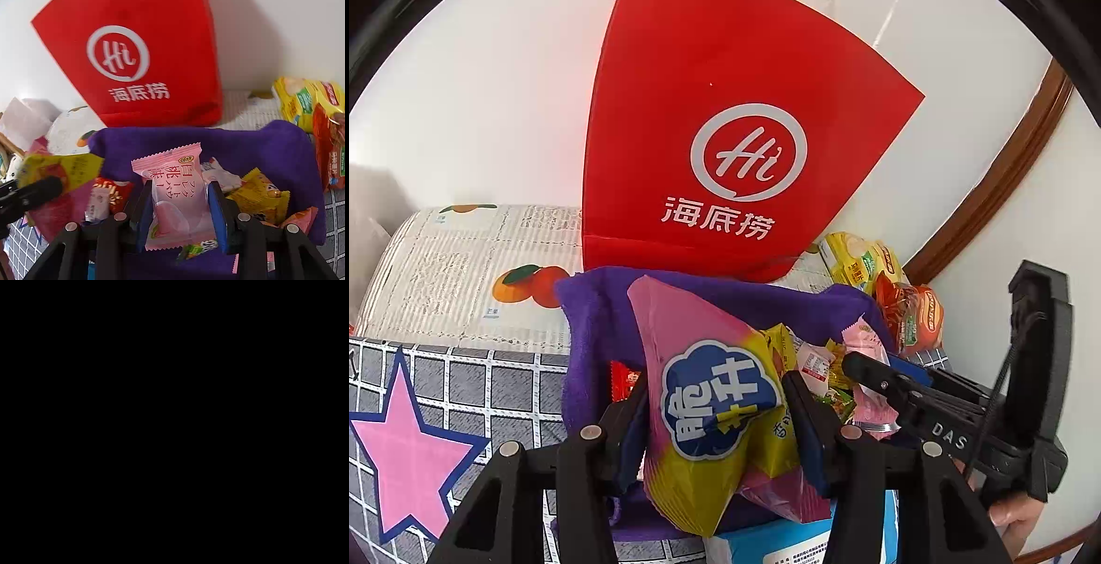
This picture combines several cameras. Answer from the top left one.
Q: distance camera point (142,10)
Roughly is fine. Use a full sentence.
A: The range from the camera to point (142,10) is 13 centimeters.
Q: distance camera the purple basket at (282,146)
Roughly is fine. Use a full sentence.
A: The range from the camera to the purple basket at (282,146) is 19 centimeters.
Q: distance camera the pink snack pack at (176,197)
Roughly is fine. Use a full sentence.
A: The range from the camera to the pink snack pack at (176,197) is 10 centimeters.
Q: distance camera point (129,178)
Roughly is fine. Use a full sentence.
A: The range from the camera to point (129,178) is 25 centimeters.
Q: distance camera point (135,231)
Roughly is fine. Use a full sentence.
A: The range from the camera to point (135,231) is 7 centimeters.
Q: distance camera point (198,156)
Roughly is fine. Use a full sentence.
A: The range from the camera to point (198,156) is 12 centimeters.
